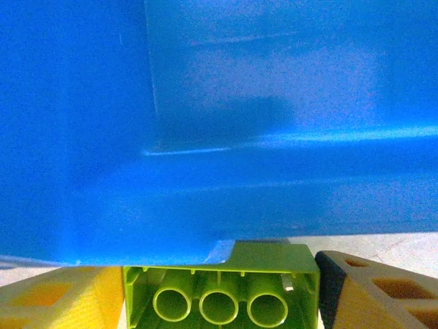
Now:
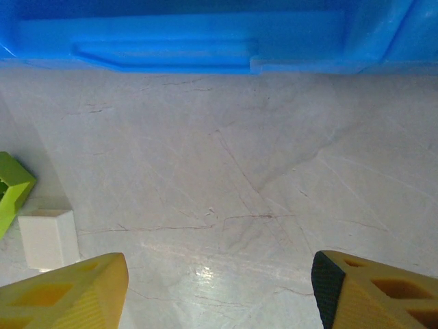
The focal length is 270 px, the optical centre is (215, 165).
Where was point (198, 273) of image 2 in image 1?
out of view
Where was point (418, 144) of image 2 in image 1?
out of view
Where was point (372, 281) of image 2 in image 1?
on the gripper
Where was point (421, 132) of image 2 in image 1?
out of view
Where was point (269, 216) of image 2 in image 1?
out of view
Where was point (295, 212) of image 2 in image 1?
out of view
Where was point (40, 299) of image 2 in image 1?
on the gripper
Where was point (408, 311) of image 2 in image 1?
on the gripper
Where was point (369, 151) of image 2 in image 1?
out of view
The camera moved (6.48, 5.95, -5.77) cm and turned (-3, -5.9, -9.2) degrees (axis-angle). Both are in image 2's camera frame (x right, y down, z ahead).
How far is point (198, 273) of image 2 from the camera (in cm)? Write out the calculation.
Same point in image 1: out of view, so can't triangulate
Estimated depth ≈ 17.4 cm
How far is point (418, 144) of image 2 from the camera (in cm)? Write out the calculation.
Same point in image 1: out of view, so can't triangulate
Estimated depth ≈ 13.3 cm
